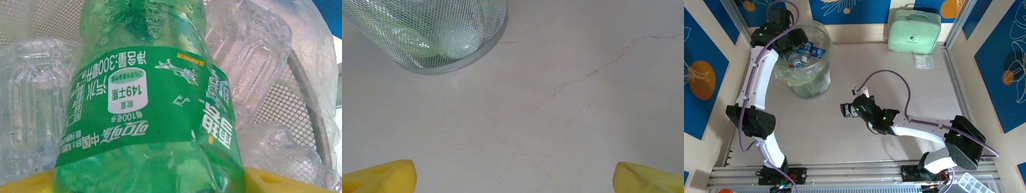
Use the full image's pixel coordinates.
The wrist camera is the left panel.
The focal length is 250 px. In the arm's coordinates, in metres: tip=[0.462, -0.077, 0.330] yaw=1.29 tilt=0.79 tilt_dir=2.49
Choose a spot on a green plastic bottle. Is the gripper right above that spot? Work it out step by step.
Green plastic bottle: pixel (149, 102)
Spot straight below the gripper: (153, 180)
Offset right in the picture ≈ -0.012 m
Offset up in the picture ≈ 0.024 m
Picture right, in the arm's axes = (cos(yaw), sin(yaw)) = (cos(1.29), sin(1.29)) = (0.277, 0.961)
Picture up, in the arm's axes = (-sin(yaw), cos(yaw)) = (-0.961, 0.277)
Move = offset right × picture right + offset up × picture up = -0.012 × (0.277, 0.961) + 0.024 × (-0.961, 0.277) = (-0.026, -0.005) m
Goal = tip + move = (0.462, -0.077) + (-0.026, -0.005) = (0.436, -0.082) m
Distance to move = √((-0.026)² + (-0.005)²) = 0.026 m
Lined up (within 0.02 m)? 0.026 ≥ 0.02, so no
